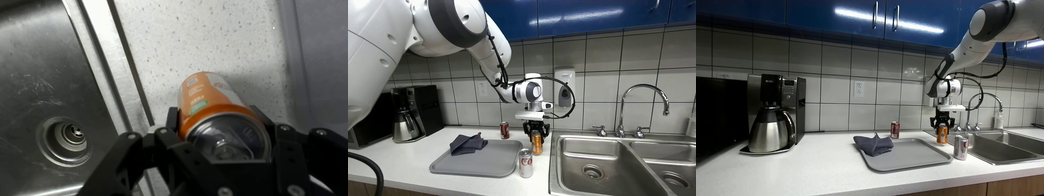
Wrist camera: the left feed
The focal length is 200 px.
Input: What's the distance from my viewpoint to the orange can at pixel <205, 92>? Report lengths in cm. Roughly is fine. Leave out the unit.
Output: 15
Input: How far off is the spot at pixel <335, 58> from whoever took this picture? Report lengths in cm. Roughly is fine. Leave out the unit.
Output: 21
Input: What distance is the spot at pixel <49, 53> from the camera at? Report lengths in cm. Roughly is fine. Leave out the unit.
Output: 33
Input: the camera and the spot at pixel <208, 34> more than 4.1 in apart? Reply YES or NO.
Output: YES
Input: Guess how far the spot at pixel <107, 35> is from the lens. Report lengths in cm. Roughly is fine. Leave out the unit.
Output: 21
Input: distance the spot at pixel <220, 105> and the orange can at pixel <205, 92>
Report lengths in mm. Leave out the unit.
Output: 24
